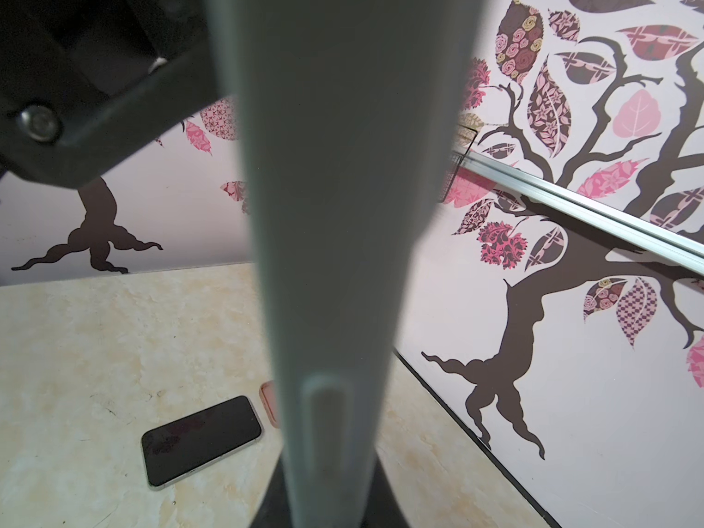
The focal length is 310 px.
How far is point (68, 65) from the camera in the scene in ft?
0.210

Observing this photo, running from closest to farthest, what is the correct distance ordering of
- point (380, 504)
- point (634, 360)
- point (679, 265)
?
point (380, 504)
point (679, 265)
point (634, 360)

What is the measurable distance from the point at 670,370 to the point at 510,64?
0.487 m

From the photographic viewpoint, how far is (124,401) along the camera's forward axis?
1.379 ft

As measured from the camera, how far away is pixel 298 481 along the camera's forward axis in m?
0.057

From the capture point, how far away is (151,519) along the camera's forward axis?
0.339 m

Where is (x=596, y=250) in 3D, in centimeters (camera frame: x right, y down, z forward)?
(36.4, -2.1, 49.9)

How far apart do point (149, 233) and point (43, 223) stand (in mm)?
179

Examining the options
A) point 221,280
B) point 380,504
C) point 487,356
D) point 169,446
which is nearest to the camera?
point 380,504

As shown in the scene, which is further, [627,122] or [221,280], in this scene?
[221,280]

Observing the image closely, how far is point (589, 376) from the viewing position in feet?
1.733

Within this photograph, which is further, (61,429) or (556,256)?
(556,256)

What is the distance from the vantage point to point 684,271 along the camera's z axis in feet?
1.439

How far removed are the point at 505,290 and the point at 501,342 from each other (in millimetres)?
92

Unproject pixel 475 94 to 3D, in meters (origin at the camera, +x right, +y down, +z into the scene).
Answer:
(0.227, -0.299, 0.587)

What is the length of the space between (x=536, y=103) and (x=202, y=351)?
26.99 inches

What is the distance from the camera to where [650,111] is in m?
0.437

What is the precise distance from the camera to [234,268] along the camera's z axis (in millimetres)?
757

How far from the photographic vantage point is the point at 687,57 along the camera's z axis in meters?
0.408

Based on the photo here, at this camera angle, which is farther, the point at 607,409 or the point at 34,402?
the point at 607,409

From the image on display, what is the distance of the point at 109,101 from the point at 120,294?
0.634 meters

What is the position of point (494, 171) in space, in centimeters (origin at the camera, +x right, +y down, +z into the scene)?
(24.4, -15.3, 55.6)

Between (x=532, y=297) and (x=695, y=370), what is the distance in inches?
7.63
